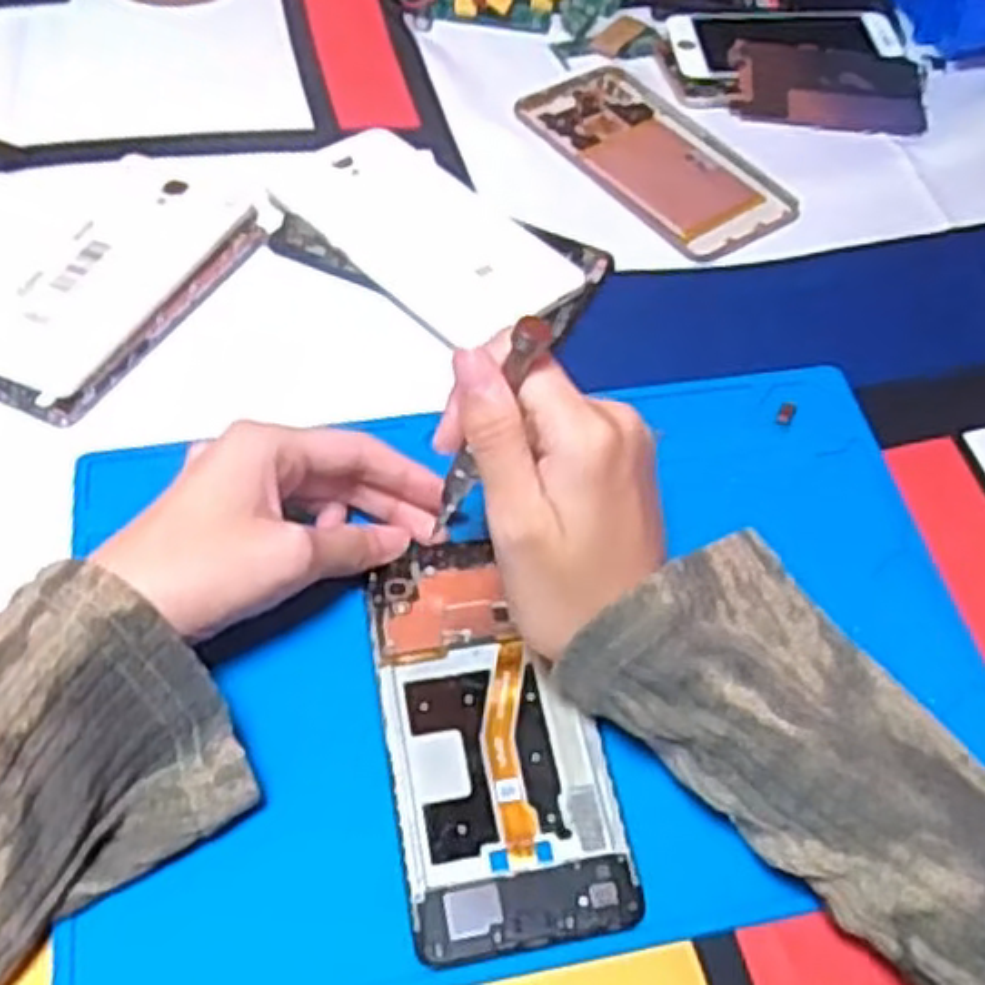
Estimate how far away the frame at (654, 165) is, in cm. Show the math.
Endpoints: (549, 85), (758, 239)
Real span ≈ 13.6 cm
Span in the image = √((758 - 549)² + (239 - 85)²) = 260 px
Focal length ≈ 1180 px
Depth = focal length × real span / span in the image = 1180 × 13.6 / 260 = 61.7 cm
